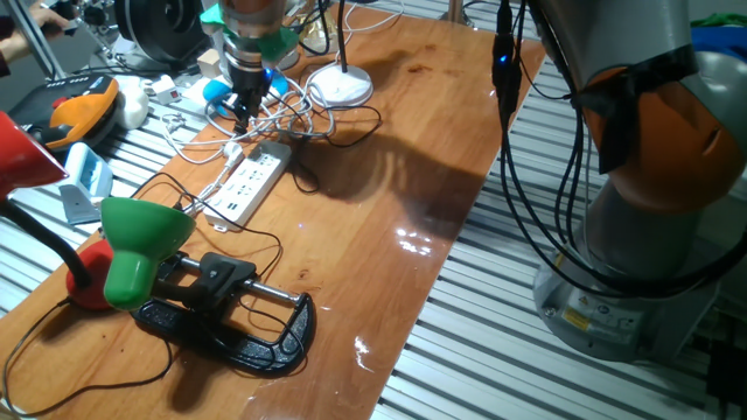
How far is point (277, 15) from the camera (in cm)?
81.6
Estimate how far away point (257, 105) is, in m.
1.051
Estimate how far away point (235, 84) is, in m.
0.945
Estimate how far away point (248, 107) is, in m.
0.995
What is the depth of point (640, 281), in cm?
66.6
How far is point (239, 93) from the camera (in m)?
0.955
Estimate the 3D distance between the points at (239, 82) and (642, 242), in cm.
67.9
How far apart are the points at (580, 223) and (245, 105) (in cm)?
62.5
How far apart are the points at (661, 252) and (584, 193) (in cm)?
12.5
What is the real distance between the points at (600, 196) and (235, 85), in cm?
62.8
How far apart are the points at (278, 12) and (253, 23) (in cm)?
4.1
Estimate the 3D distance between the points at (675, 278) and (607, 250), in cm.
8.7
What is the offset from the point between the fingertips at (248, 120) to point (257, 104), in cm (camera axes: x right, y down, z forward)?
2.3, -2.9, -1.9
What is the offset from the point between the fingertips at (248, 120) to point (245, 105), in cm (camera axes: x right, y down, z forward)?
1.2, -1.6, -7.1
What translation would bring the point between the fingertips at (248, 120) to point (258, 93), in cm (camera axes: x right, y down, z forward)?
3.3, -4.1, -5.6
